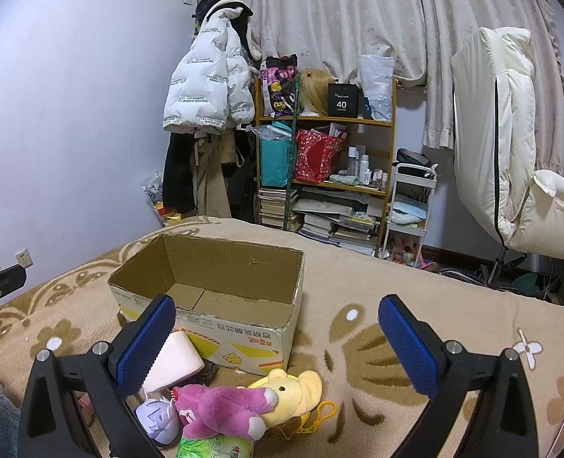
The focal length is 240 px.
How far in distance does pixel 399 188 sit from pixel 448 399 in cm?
127.0

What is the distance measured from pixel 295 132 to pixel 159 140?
2.717 feet

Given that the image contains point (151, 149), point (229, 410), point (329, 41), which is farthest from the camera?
point (151, 149)

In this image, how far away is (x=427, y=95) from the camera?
2.916 ft

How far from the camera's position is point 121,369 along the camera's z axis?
5.3 centimetres

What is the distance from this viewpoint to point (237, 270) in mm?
374

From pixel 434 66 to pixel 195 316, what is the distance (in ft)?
4.298

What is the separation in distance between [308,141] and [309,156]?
0.073 meters

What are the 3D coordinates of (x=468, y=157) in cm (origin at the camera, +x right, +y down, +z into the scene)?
(69.8, -26.1, 67.0)

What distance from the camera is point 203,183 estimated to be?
4.163 ft

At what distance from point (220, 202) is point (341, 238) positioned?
2.261 ft

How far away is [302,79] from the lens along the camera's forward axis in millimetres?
1022

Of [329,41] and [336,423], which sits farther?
[329,41]

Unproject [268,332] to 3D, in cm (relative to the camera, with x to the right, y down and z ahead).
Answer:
(-1.3, 10.0, 21.8)

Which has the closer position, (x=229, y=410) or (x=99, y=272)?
(x=229, y=410)

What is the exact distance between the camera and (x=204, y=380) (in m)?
0.244

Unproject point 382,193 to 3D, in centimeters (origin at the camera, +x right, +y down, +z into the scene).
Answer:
(46.2, -16.4, 103.7)

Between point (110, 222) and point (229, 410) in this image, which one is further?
point (110, 222)

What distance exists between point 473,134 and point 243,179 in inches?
46.33

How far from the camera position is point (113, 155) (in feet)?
3.409

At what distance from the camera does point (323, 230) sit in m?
1.248

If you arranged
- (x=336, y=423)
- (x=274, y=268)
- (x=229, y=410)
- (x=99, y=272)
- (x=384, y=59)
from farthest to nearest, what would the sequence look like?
(x=384, y=59) > (x=99, y=272) > (x=274, y=268) > (x=336, y=423) > (x=229, y=410)

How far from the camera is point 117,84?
910mm
